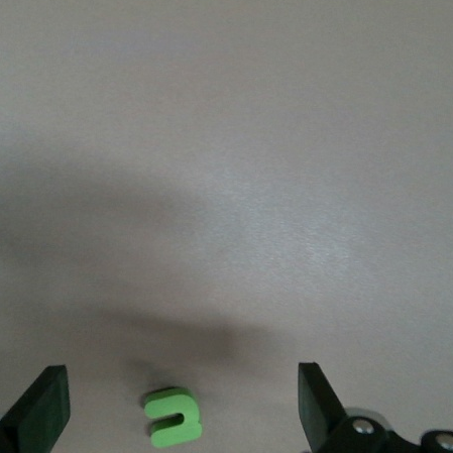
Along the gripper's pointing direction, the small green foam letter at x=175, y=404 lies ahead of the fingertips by 1.4 centimeters.
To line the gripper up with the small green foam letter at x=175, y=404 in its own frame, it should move 0.5 centimeters left and 2.3 centimeters down.
